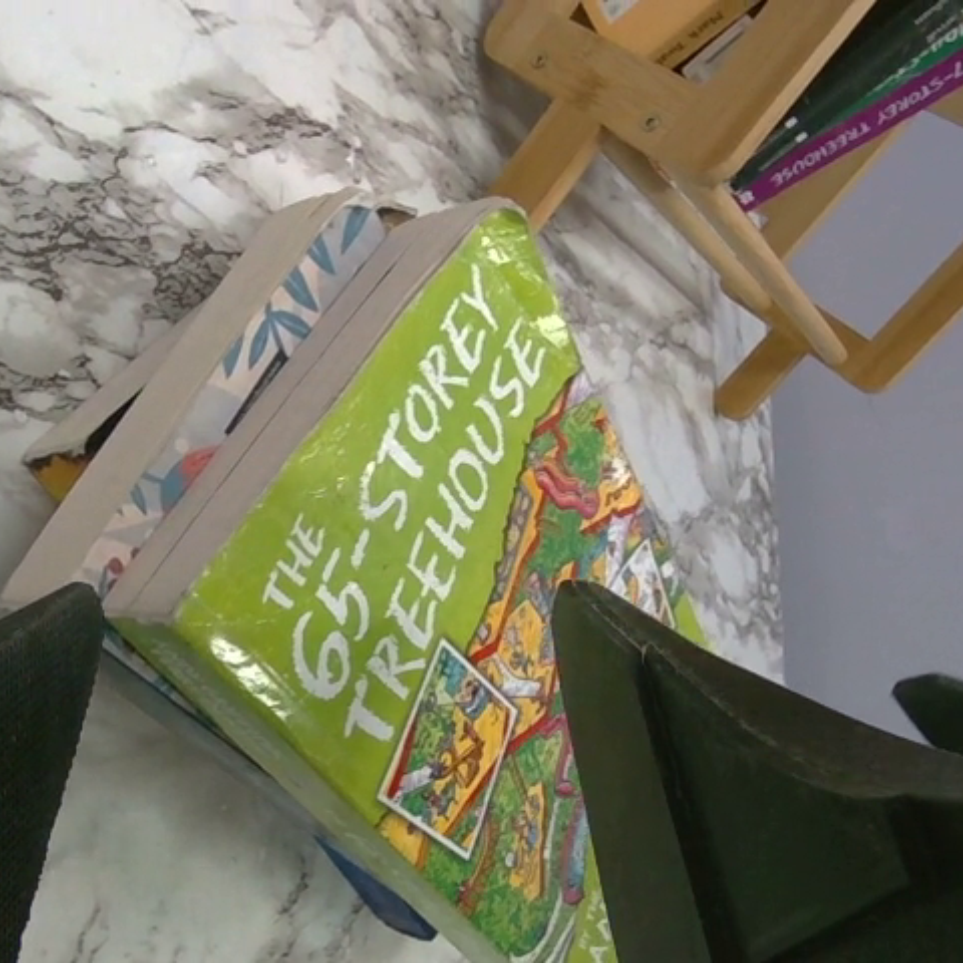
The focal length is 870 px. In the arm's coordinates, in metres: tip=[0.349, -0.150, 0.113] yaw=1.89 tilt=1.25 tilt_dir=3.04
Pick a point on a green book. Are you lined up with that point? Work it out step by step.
Green book: at (414, 490)
Going straight down, the gripper lands at: (258, 603)
Gap right in the picture ≈ 0.040 m
Gap up in the picture ≈ 0.026 m
Picture right, in the arm's axes = (cos(yaw), sin(yaw)) = (cos(1.89), sin(1.89)) = (-0.314, 0.949)
Picture up, in the arm's axes = (-sin(yaw), cos(yaw)) = (-0.949, -0.314)
Move = gap right × picture right + gap up × picture up = 0.040 × (-0.314, 0.949) + 0.026 × (-0.949, -0.314) = (-0.037, 0.030) m
Goal = tip + move = (0.349, -0.150) + (-0.037, 0.030) = (0.312, -0.120) m
Length of the move = √((-0.037)² + 0.030²) = 0.048 m
Lined up (within 0.02 m)? 0.048 ≥ 0.02, so no
